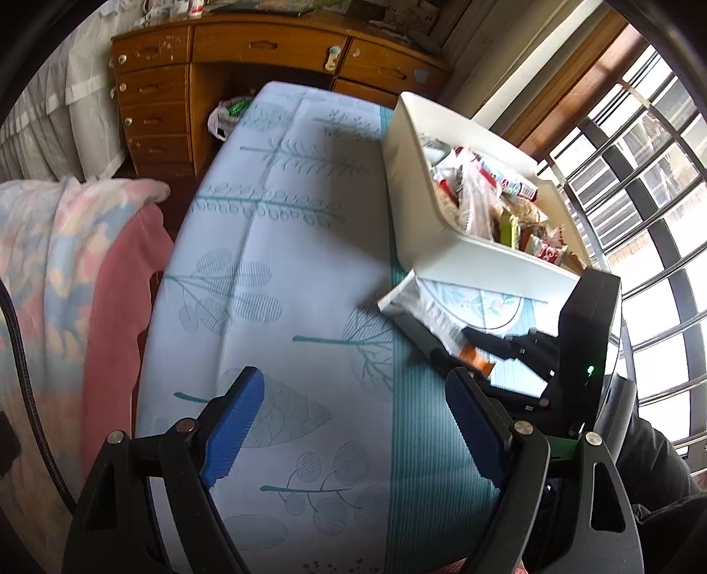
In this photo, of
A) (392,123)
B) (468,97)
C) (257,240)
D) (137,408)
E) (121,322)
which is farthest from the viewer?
(468,97)

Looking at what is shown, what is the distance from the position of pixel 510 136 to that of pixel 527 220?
0.479 metres

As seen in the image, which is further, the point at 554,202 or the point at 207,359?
the point at 554,202

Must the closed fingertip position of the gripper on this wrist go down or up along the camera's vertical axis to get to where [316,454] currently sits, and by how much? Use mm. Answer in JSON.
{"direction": "down", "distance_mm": 80}

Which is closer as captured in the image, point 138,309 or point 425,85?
point 138,309

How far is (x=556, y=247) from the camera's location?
0.260 m

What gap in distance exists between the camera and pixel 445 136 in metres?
0.336

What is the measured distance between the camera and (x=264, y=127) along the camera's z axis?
290 millimetres

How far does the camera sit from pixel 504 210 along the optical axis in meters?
0.249

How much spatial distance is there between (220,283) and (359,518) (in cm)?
22.1

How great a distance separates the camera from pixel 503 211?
25.2 cm

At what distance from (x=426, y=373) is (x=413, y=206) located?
0.152m

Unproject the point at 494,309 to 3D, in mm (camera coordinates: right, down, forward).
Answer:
(170, 12, 292)

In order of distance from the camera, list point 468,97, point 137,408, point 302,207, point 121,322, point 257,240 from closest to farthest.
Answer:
point 137,408 → point 257,240 → point 302,207 → point 121,322 → point 468,97

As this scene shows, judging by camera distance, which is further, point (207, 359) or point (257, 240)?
point (257, 240)

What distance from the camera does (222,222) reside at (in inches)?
8.79

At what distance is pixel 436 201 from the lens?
0.191m

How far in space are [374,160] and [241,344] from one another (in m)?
0.277

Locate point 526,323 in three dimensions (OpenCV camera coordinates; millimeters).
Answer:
(231, 32, 306)

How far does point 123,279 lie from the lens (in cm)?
32.8

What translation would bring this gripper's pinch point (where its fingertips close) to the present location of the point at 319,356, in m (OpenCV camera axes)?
(-0.025, 0.010, 0.077)

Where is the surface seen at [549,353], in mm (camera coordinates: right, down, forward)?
(159, 44, 172)

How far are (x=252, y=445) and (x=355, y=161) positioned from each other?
0.321 metres

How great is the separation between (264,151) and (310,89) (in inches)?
8.46

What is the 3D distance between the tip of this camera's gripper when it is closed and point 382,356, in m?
0.098

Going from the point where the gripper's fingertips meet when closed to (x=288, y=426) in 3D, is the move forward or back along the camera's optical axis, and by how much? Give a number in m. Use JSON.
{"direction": "forward", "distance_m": 0.048}

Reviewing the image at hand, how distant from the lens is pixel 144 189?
35.9 cm
